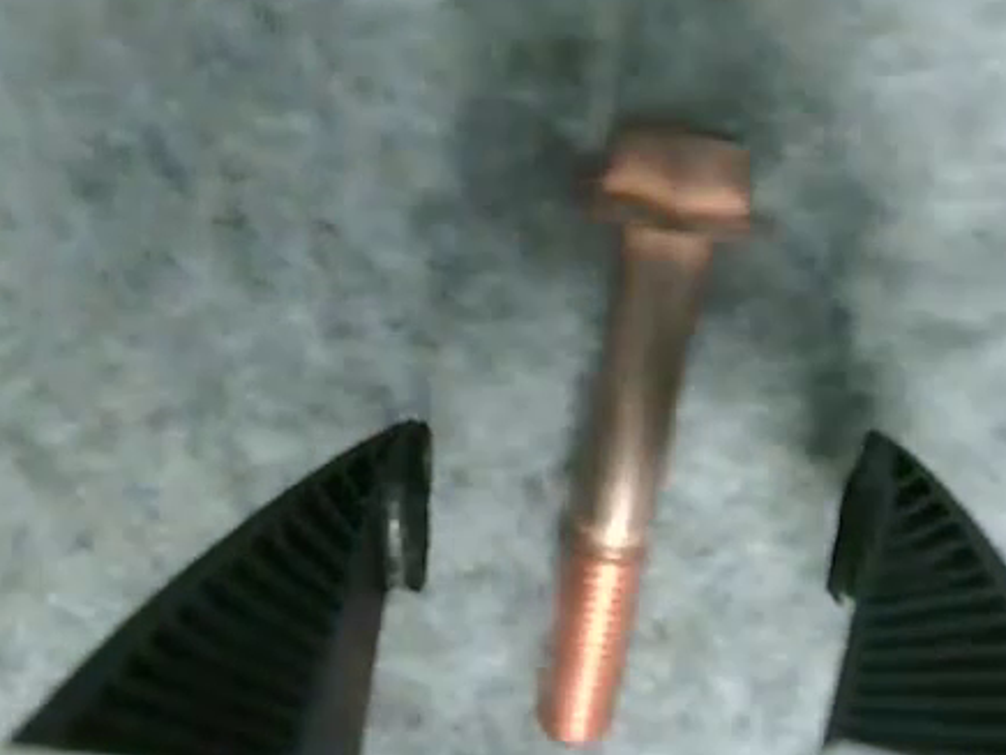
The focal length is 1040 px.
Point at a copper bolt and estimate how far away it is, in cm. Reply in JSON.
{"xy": [642, 398], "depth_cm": 11.8}
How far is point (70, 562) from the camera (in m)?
0.12
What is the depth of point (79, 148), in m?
0.12
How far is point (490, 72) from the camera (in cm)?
11.4
